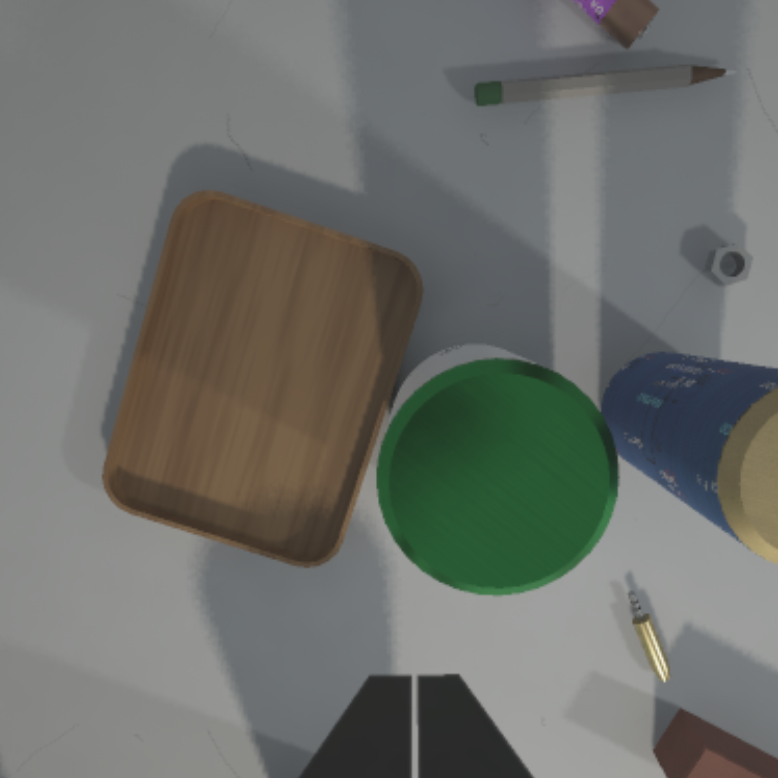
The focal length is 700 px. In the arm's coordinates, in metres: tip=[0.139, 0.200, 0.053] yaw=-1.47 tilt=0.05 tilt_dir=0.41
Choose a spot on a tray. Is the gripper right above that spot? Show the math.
Tray: at (261, 379)
Spot straight below the gripper: (418, 500)
Offset right in the image ≈ -0.071 m
Offset up in the image ≈ 0.027 m
Image right, in the arm's axes = (cos(yaw), sin(yaw)) = (cos(-1.47), sin(-1.47)) = (0.101, -0.995)
Image up, in the arm's axes = (-sin(yaw), cos(yaw)) = (0.995, 0.101)
Move = offset right × image right + offset up × image up = -0.071 × (0.101, -0.995) + 0.027 × (0.995, 0.101) = (0.020, 0.073) m
New position = tip + move = (0.139, 0.200) + (0.020, 0.073) = (0.159, 0.273) m
Distance to move = √(0.020² + 0.073²) = 0.076 m
Lined up (within 0.02 m)? 0.076 ≥ 0.02, so no
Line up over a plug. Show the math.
Plug: at (650, 639)
Spot straight below the gripper: (418, 500)
Offset right in the image ≈ 0.105 m
Offset up in the image ≈ -0.094 m
Image right, in the arm's axes = (cos(yaw), sin(yaw)) = (cos(-1.47), sin(-1.47)) = (0.101, -0.995)
Image up, in the arm's axes = (-sin(yaw), cos(yaw)) = (0.995, 0.101)
Move = offset right × image right + offset up × image up = 0.105 × (0.101, -0.995) + (-0.094) × (0.995, 0.101) = (-0.083, -0.114) m
New position = tip + move = (0.139, 0.200) + (-0.083, -0.114) = (0.056, 0.086) m
Distance to move = √((-0.083)² + (-0.114)²) = 0.141 m
Lined up to begin with (within 0.02 m)? 0.141 ≥ 0.02, so no
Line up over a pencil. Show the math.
Pencil: at (593, 84)
Spot straight below the gripper: (418, 500)
Offset right in the image ≈ 0.073 m
Offset up in the image ≈ 0.148 m
Image right, in the arm's axes = (cos(yaw), sin(yaw)) = (cos(-1.47), sin(-1.47)) = (0.101, -0.995)
Image up, in the arm's axes = (-sin(yaw), cos(yaw)) = (0.995, 0.101)
Move = offset right × image right + offset up × image up = 0.073 × (0.101, -0.995) + 0.148 × (0.995, 0.101) = (0.155, -0.058) m
New position = tip + move = (0.139, 0.200) + (0.155, -0.058) = (0.294, 0.142) m
Distance to move = √(0.155² + (-0.058)²) = 0.165 m
Lined up to begin with (within 0.02 m)? 0.165 ≥ 0.02, so no
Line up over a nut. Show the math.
Nut: at (739, 271)
Spot straight below the gripper: (418, 500)
Offset right in the image ≈ 0.139 m
Offset up in the image ≈ 0.072 m
Image right, in the arm's axes = (cos(yaw), sin(yaw)) = (cos(-1.47), sin(-1.47)) = (0.101, -0.995)
Image up, in the arm's axes = (-sin(yaw), cos(yaw)) = (0.995, 0.101)
Move = offset right × image right + offset up × image up = 0.139 × (0.101, -0.995) + 0.072 × (0.995, 0.101) = (0.086, -0.131) m
New position = tip + move = (0.139, 0.200) + (0.086, -0.131) = (0.225, 0.069) m
Distance to move = √(0.086² + (-0.131)²) = 0.157 m
Lined up to begin with (within 0.02 m)? 0.157 ≥ 0.02, so no
